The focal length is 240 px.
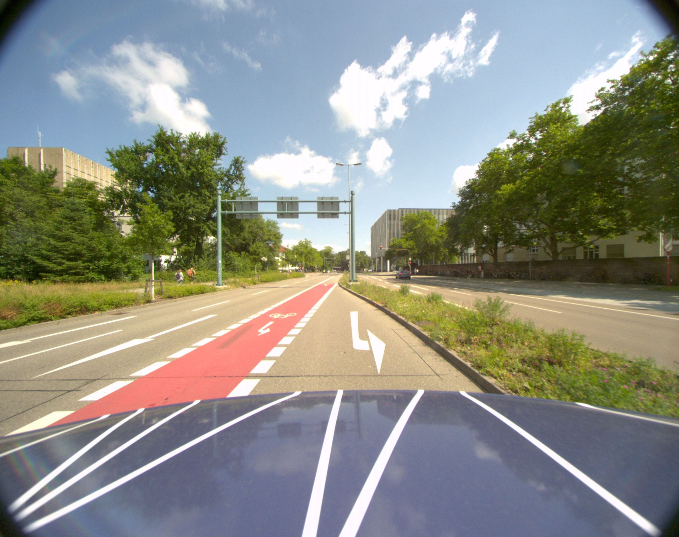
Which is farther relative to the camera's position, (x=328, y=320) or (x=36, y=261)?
(x=36, y=261)

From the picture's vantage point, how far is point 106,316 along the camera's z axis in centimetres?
920

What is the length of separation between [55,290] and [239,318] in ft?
47.0

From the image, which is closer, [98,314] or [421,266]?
[98,314]

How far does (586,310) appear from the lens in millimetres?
9692

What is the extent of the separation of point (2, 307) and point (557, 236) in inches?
1619

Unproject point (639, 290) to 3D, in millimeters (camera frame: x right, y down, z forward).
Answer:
(19284, 1227, 15373)

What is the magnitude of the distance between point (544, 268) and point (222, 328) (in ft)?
107

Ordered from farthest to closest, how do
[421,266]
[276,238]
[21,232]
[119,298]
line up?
1. [421,266]
2. [276,238]
3. [21,232]
4. [119,298]

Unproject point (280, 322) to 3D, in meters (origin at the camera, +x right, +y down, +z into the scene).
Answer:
(-1.92, 1.63, 7.56)

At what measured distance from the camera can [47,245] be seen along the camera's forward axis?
17564 millimetres

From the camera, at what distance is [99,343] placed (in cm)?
591

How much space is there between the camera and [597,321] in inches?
293

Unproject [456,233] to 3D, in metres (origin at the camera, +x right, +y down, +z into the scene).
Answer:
(15.85, -5.09, 32.64)

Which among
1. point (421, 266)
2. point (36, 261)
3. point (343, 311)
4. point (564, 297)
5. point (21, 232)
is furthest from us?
point (421, 266)

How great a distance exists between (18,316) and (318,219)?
15585 mm

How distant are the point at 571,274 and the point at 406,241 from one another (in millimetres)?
32689

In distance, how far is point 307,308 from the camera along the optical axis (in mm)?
10242

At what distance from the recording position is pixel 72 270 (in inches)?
697

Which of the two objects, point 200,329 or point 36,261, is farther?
point 36,261

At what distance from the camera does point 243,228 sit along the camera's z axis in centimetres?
3488

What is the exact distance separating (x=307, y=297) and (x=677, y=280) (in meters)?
27.1

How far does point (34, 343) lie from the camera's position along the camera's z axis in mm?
6059
